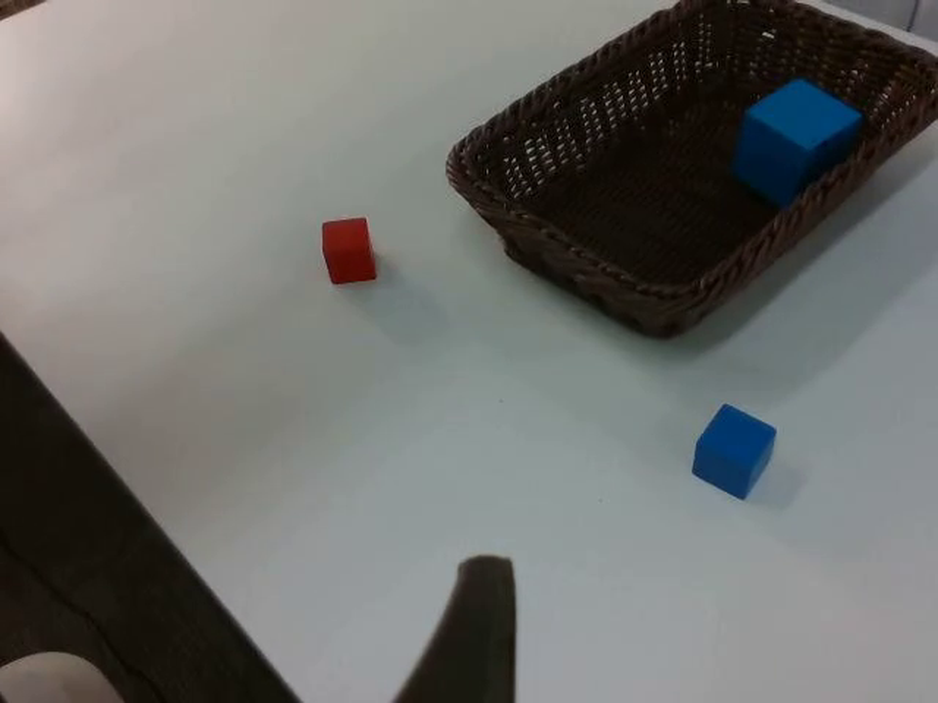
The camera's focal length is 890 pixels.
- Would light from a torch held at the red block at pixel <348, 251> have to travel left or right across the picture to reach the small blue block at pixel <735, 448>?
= right
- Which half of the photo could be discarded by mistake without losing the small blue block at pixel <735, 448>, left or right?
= left
